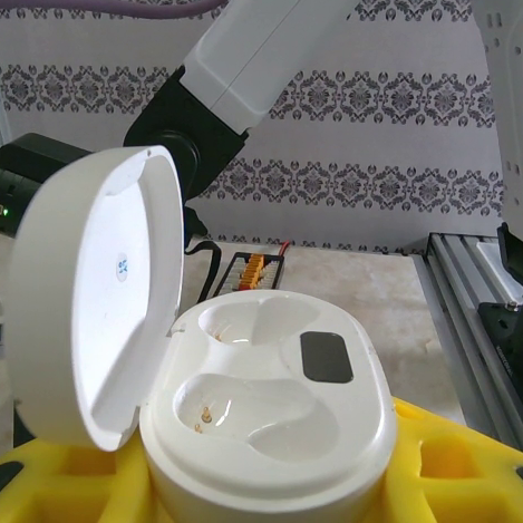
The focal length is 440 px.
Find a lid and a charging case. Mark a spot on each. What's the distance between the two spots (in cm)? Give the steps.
Lid: at (86, 226), depth ≈ 5.1 cm
Charging case: at (254, 395), depth ≈ 6.8 cm
Difference in the image plane ≈ 3.1 cm
Depth difference = 6.8 − 5.1 = 1.7 cm
Distance = √(difference in the image plane² + depth difference²) = √(3.1² + 1.7²) = 3.5 cm
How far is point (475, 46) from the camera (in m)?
0.578
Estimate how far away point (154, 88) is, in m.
0.668
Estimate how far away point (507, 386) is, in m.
0.393
